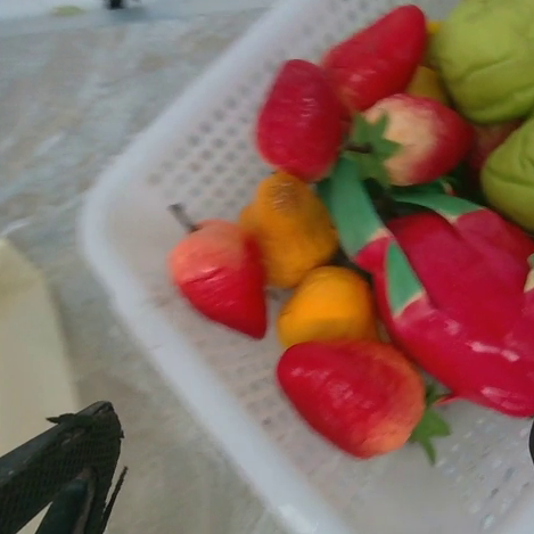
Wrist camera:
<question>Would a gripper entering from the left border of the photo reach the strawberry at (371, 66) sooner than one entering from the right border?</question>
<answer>No.</answer>
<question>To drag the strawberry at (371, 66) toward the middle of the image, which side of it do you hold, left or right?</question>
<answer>Left.</answer>
